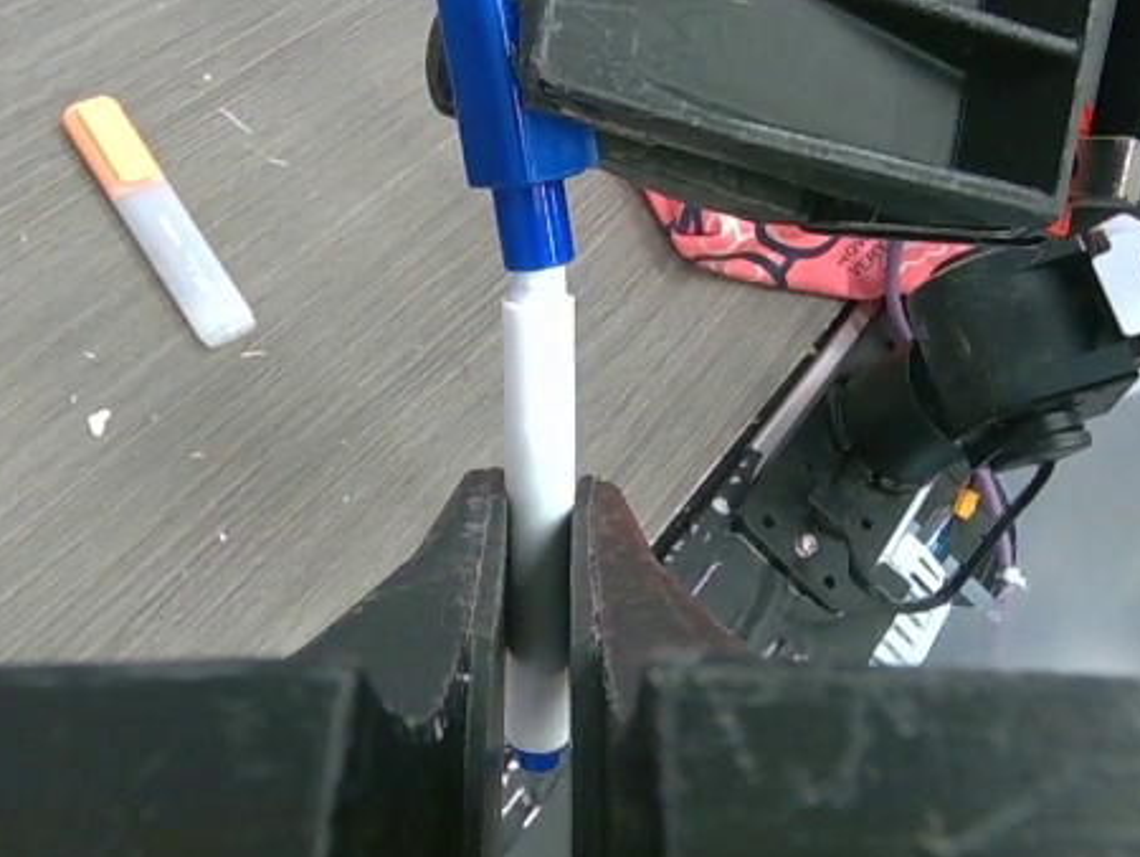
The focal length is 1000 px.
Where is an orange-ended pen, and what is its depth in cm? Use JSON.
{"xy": [97, 122], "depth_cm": 39.9}
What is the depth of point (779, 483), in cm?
47.1
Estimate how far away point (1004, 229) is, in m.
0.15
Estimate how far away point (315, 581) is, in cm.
37.9
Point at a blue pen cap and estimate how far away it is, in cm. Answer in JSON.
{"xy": [520, 153], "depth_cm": 11.4}
